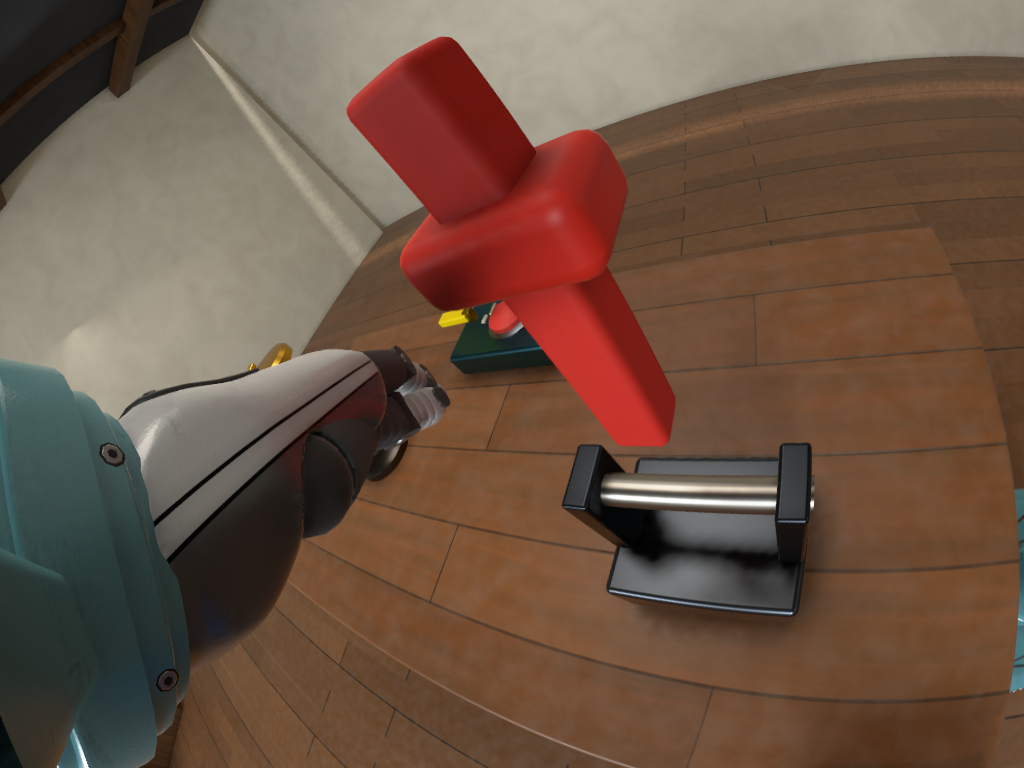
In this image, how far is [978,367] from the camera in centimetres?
31.3

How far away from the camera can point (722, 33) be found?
224.9cm

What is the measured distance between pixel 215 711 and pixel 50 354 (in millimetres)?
3277

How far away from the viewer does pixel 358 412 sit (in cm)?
10.5

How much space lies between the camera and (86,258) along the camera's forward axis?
8.117ft

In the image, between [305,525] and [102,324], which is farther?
[102,324]

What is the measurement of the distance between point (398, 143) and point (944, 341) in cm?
65.7

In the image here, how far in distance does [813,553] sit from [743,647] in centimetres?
12.7

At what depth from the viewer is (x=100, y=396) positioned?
8.638 ft

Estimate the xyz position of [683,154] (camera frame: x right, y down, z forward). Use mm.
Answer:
(1127, -1509, 2395)

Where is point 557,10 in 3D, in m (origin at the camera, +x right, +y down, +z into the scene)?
(0.366, -3.008, 2.530)

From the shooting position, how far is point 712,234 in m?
1.843

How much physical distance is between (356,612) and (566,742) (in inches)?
18.53

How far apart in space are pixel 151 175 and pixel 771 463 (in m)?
5.189

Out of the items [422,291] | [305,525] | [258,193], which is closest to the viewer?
[305,525]

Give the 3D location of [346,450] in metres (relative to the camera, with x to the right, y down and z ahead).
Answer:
(-0.036, 0.015, 0.089)

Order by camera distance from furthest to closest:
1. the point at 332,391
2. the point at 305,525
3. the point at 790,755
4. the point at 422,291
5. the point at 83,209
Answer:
the point at 83,209, the point at 790,755, the point at 422,291, the point at 332,391, the point at 305,525

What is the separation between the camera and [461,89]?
0.109m

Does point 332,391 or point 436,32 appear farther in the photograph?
point 436,32

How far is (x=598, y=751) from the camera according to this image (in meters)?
0.358

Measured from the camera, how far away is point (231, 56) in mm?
3320

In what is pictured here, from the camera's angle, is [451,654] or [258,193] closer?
[451,654]

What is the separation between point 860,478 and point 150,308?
15.676 feet
